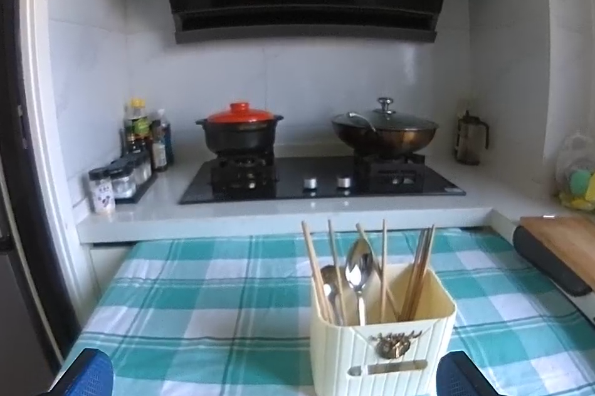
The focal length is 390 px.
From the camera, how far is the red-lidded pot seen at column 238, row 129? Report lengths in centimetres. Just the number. 99.7
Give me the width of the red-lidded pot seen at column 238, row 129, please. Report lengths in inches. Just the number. 7.8
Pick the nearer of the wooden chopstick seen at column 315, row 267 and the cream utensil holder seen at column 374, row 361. cream utensil holder
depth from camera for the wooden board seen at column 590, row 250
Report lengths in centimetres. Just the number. 57.4
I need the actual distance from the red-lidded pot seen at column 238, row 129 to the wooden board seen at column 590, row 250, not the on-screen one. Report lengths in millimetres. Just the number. 892
